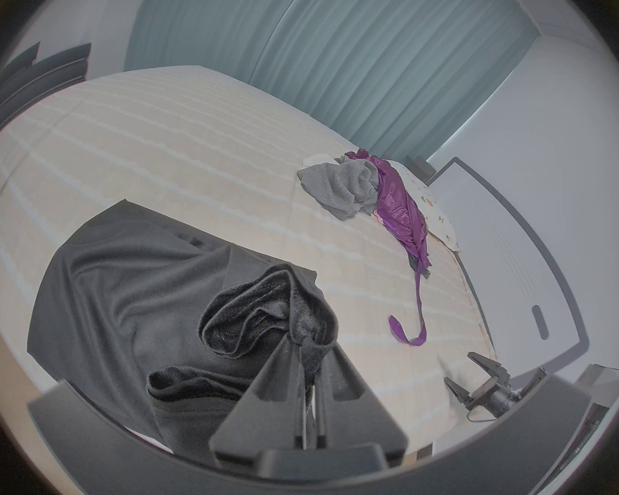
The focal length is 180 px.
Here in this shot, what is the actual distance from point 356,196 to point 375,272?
0.17m

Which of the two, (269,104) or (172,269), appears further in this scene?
(269,104)

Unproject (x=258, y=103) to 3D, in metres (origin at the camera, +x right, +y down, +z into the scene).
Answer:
(-0.234, -0.656, 0.645)

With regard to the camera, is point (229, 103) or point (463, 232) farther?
point (463, 232)

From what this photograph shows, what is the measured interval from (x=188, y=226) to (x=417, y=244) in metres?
0.58

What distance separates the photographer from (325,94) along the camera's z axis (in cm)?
110.1

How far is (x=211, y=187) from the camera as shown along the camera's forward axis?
0.828 feet

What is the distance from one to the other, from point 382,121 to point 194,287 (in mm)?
1693

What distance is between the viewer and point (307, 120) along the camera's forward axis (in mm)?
849

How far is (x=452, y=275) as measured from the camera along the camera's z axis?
63.5 centimetres

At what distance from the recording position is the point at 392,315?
30.3cm

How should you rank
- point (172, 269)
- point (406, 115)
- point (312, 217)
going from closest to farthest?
point (172, 269) < point (312, 217) < point (406, 115)

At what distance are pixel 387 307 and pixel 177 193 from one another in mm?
402

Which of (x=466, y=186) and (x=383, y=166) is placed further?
(x=466, y=186)

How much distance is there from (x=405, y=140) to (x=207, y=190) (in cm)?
172.2

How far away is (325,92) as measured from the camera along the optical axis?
3.587ft

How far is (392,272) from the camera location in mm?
387

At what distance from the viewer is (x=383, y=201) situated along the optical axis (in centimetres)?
47.6

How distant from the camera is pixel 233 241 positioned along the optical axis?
0.22 meters

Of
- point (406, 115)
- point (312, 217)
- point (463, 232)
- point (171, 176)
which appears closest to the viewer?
point (171, 176)

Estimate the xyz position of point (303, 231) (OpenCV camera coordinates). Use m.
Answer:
(-0.011, -0.028, 0.305)

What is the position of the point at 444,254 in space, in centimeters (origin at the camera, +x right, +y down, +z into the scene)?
(65.5, 3.8, 72.8)

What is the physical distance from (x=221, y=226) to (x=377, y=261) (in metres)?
0.32
